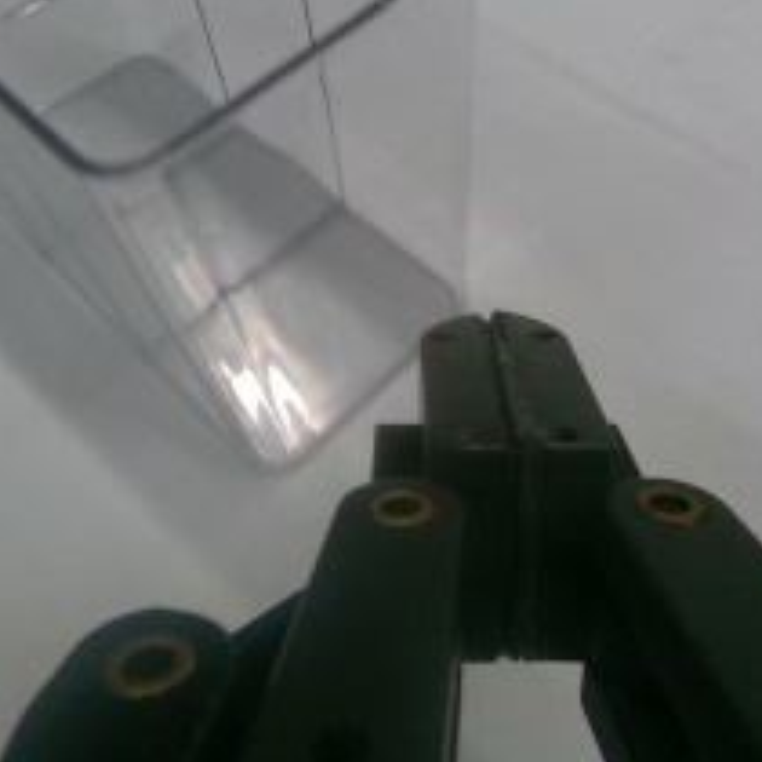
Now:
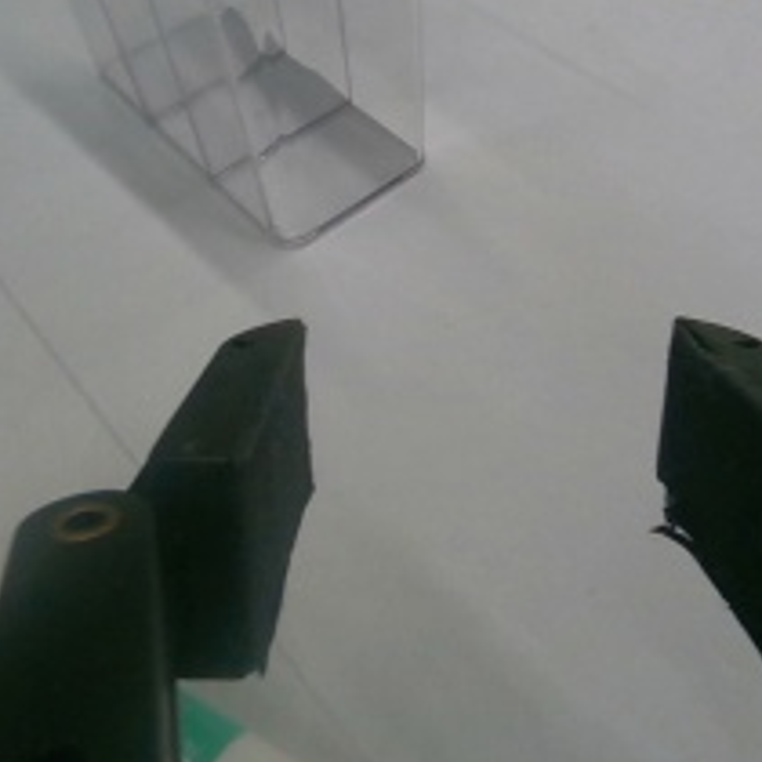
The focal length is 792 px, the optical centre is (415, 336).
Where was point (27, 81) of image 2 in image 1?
out of view
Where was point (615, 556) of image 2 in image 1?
out of view
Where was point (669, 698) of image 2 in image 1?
out of view
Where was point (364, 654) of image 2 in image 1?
out of view
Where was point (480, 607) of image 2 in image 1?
out of view
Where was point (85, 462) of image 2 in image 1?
out of view
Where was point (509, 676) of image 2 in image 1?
out of view
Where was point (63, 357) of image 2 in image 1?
out of view
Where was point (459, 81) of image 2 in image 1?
[495, 155]
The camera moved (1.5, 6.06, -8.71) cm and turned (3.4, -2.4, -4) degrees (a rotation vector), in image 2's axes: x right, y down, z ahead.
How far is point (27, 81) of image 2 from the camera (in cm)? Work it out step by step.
Same point in image 1: out of view, so can't triangulate
Depth by eye ≈ 29.7 cm
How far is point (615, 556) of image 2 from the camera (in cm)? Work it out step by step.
Same point in image 1: out of view, so can't triangulate
Depth by eye ≈ 18.2 cm
